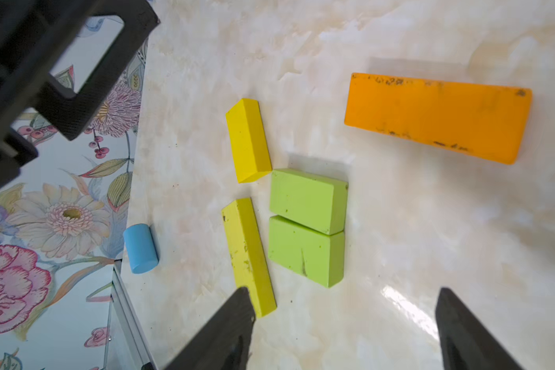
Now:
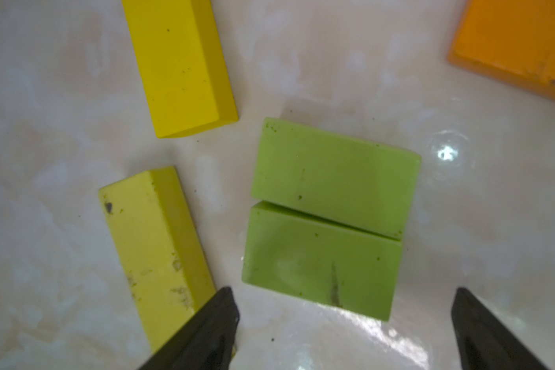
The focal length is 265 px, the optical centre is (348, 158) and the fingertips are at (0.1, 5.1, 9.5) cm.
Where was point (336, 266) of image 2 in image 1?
[303, 251]
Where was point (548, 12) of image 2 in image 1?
[382, 92]
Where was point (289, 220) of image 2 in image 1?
[283, 223]
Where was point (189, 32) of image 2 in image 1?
[246, 132]
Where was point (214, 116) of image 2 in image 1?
[255, 170]
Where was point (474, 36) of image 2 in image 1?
[350, 114]
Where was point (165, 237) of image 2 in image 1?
[241, 233]
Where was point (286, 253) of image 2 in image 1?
[281, 243]
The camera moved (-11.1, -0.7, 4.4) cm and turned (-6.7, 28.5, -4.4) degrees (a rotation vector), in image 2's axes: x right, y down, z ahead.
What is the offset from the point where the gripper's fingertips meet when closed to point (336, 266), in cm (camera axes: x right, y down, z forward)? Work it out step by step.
Match in image 1: (303, 251)
Lens distortion: small
Corrected for the turn = (303, 251) rotated by (6.7, -28.5, 4.4) degrees = (137, 225)
Parallax in x = 137 − 336 = -199 px
Pixels from centre = 137 − 348 = -211 px
Depth = (focal length × move right − pixels from centre × move ahead) / parallax = (265 × (-11.1) − (-211) × 4.4) / (-199) = (-2941.5 − (-928.4)) / (-199) = -2013.1 / (-199) = 10.1 cm
Right of the camera ≈ -0.5 cm
Down from the camera ≈ 3.8 cm
From the fingertips = (right, down, depth) − fingertips = (-0.5, 3.8, 10.1) − (0.1, 5.1, 9.5) = (-0.6, -1.3, 0.6) cm
Between the fingers? maybe
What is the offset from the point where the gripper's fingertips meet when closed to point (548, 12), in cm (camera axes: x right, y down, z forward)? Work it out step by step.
Match in image 1: (382, 92)
Lens distortion: small
Corrected for the turn = (382, 92) rotated by (6.7, -28.5, 4.4) degrees = (251, 50)
Parallax in x = 251 − 548 = -297 px
Pixels from centre = 251 − 348 = -97 px
Depth = (focal length × move right − pixels from centre × move ahead) / parallax = (265 × (-11.1) − (-97) × 4.4) / (-297) = (-2941.5 − (-426.8)) / (-297) = -2514.7 / (-297) = 8.5 cm
Right of the camera ≈ 6.4 cm
Down from the camera ≈ -4.4 cm
From the fingertips = (right, down, depth) − fingertips = (6.4, -4.4, 8.5) − (0.1, 5.1, 9.5) = (6.3, -9.5, -1.0) cm
Between the fingers? no
